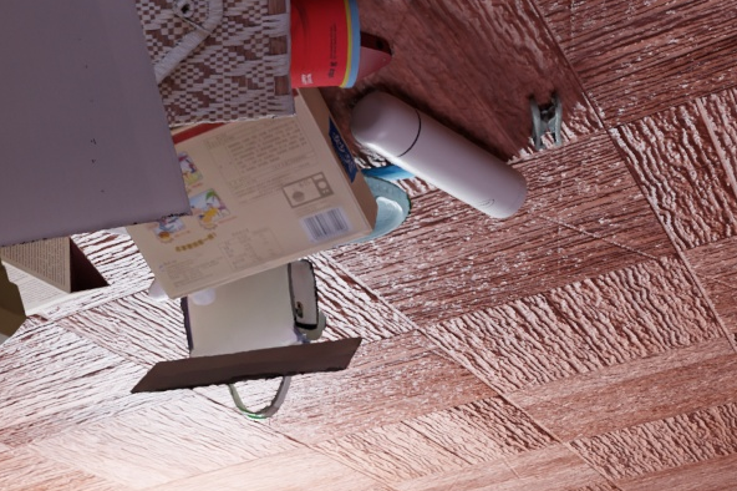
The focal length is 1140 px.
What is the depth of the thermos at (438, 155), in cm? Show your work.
Edges: (352, 107), (525, 202)
Actual size parallel to the image plane ~ 18.1 cm
Size in pixels = sqrt((525 - 352)**2 + (202 - 107)**2) = 197 px
Distance from the camera = focal length * actual size / size in pixels = 1140 * 18.1 / 197 = 104.7 cm
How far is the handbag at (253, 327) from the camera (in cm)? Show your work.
Edges: (192, 358), (325, 314)
Actual size parallel to the image plane ~ 15.3 cm
Size in pixels = sqrt((325 - 192)**2 + (358 - 314)**2) = 140 px
Distance from the camera = focal length * actual size / size in pixels = 1140 * 15.3 / 140 = 124.6 cm
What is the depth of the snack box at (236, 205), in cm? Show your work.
Edges: (126, 229), (351, 152)
Actual size parallel to the image plane ~ 20.7 cm
Size in pixels = sqrt((351 - 126)**2 + (229 - 152)**2) = 238 px
Distance from the camera = focal length * actual size / size in pixels = 1140 * 20.7 / 238 = 99.2 cm
